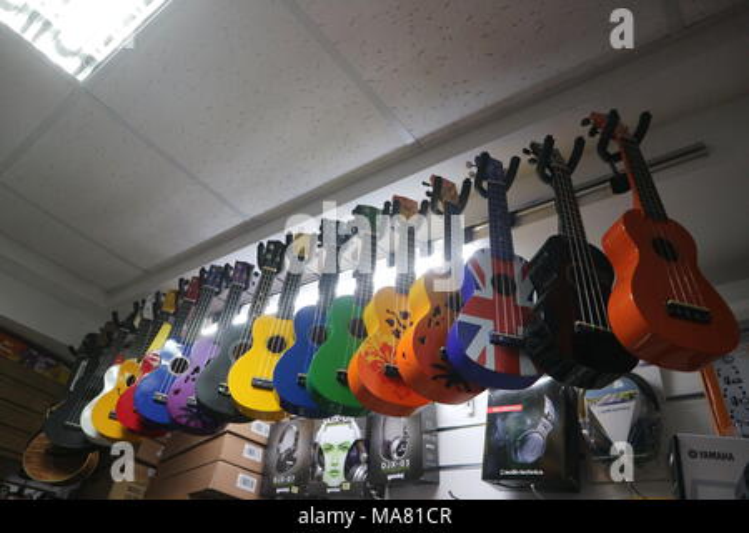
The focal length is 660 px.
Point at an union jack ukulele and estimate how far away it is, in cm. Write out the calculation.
Location: (493, 295)
Edge pixels: (491, 387), (496, 160)
Size in the image = sqrt((496 - 491)^2 + (387 - 160)^2) = 227 px
True size: about 46.2 cm
Depth = focal length * true size / size in the image = 660 * 46.2 / 227 = 134.3 cm
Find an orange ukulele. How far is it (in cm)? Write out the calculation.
Location: (656, 270)
Edge pixels: (610, 114), (689, 370)
Size in the image = sqrt((689 - 610)^2 + (370 - 114)^2) = 268 px
True size: about 48.8 cm
Depth = focal length * true size / size in the image = 660 * 48.8 / 268 = 120.2 cm
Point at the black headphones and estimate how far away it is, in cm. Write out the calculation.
Location: (638, 428)
Edge pixels: (581, 427), (659, 418)
Size in the image = sqrt((659 - 581)^2 + (427 - 418)^2) = 79 px
True size: about 19.0 cm
Depth = focal length * true size / size in the image = 660 * 19.0 / 79 = 158.7 cm
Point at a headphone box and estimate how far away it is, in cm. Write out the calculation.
Location: (533, 437)
Edge pixels: (531, 487), (533, 385)
Size in the image = sqrt((533 - 531)^2 + (487 - 385)^2) = 102 px
True size: about 25.8 cm
Depth = focal length * true size / size in the image = 660 * 25.8 / 102 = 166.9 cm
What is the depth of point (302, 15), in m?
1.742
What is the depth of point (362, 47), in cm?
179.8
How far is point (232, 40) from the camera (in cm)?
182.5
